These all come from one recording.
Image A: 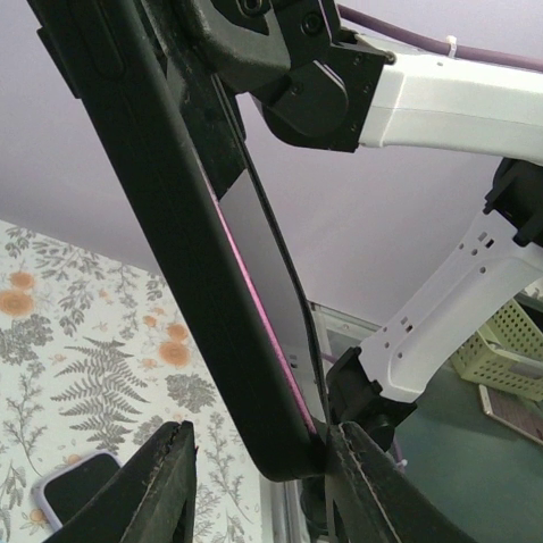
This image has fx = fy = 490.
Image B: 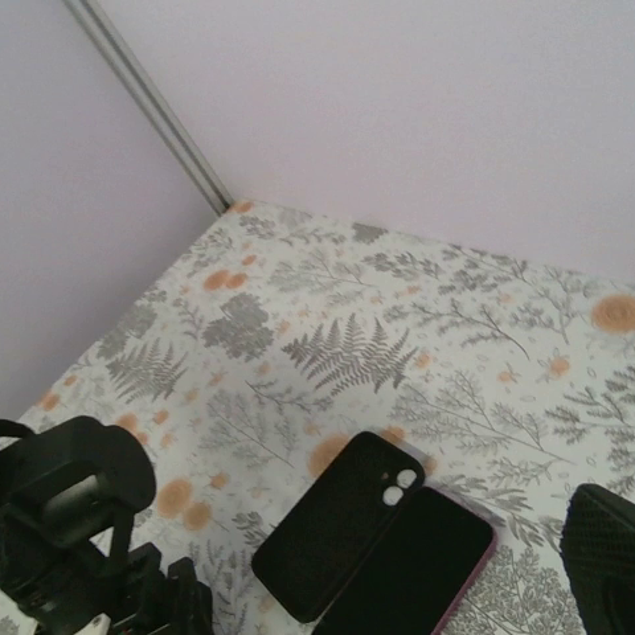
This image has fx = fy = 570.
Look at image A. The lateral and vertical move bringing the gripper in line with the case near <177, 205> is 1 in to the left and 2 in up.
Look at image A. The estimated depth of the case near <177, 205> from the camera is 3 in.
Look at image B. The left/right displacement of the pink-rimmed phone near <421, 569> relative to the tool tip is 4 in to the right.
